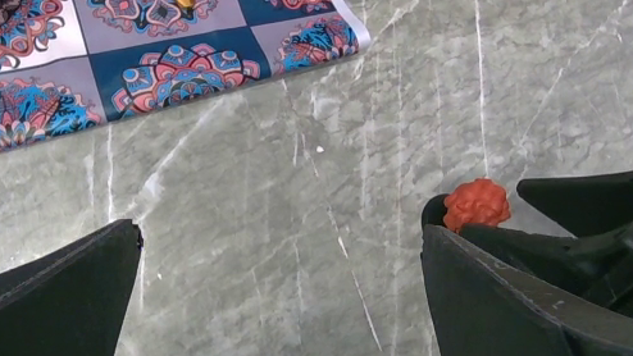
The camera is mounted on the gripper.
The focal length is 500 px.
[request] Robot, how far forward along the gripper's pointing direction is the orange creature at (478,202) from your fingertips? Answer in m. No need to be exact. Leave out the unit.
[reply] 0.12
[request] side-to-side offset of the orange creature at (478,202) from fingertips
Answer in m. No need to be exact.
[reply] 0.12 to the right
